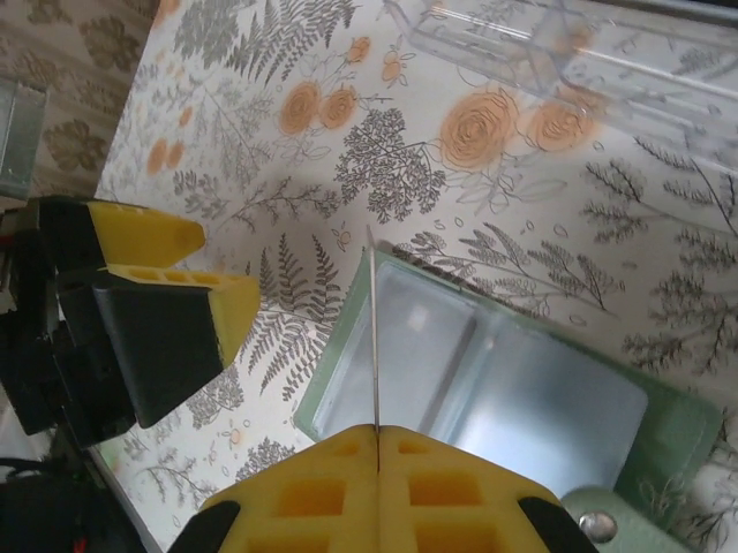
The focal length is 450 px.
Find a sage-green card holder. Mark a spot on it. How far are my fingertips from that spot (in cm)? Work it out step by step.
Where the fingertips would meet: at (378, 447), depth ≈ 9.3 cm
Sage-green card holder: at (649, 461), depth ≈ 14.7 cm
Ahead = object depth - fingertip depth = 14.7 - 9.3 = 5.4 cm
Right of the fingertips ≈ 9.0 cm
Down from the fingertips ≈ 2.6 cm
Total distance = sqrt(ahead^2 + right^2 + down^2) = sqrt(5.4^2 + 9.0^2 + 2.6^2) = 10.8 cm
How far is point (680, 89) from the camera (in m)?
0.164
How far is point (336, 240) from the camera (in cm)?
26.2
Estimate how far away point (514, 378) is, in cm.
17.9
